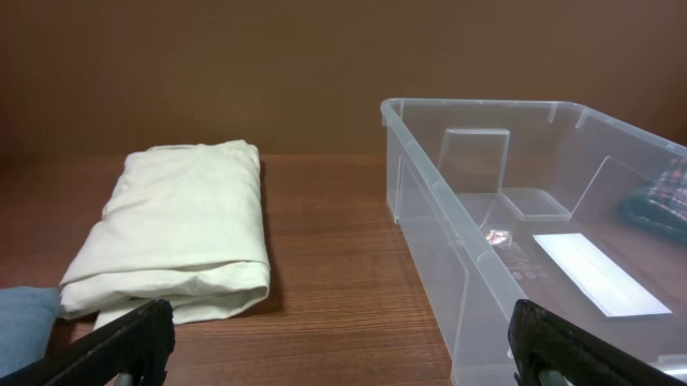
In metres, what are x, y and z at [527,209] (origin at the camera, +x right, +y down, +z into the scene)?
(0.247, 0.021, 0.467)

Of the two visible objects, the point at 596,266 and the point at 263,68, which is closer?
the point at 596,266

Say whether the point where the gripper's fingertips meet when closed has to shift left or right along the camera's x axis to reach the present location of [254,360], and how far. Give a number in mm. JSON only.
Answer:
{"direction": "left", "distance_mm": 68}

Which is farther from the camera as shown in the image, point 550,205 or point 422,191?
point 550,205

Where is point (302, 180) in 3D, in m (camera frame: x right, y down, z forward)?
(-0.063, -0.020, 0.529)

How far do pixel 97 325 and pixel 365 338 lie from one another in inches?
8.75

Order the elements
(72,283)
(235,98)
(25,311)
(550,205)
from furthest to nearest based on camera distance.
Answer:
(235,98)
(550,205)
(72,283)
(25,311)

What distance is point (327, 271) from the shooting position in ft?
1.183

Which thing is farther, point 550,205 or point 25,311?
point 550,205

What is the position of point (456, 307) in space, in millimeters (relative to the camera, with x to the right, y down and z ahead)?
(79, 79, 243)

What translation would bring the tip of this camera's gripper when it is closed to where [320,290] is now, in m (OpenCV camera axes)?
(-0.022, 0.059, 0.242)

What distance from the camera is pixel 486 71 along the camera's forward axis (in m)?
0.572

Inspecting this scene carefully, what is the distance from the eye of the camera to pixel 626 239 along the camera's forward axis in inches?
15.41

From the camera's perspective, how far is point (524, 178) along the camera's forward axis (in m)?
0.505

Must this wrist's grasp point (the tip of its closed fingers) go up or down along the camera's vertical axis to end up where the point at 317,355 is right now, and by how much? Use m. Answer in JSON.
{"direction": "down", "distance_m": 0.095}

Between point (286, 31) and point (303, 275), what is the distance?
36.3cm

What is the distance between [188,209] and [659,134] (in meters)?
0.847

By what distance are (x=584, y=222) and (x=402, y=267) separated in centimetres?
25.4

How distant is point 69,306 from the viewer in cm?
28.6

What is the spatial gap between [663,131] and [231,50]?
2.646ft

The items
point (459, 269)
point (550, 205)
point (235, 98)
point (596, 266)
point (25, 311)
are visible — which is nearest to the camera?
point (459, 269)

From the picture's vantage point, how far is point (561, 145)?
477mm

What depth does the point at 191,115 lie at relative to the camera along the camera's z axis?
56.5 cm

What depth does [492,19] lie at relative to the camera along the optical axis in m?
0.530

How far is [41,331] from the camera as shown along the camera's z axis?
10.10 inches

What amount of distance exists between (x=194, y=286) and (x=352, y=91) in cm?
39.4

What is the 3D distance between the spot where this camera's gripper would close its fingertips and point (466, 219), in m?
0.143
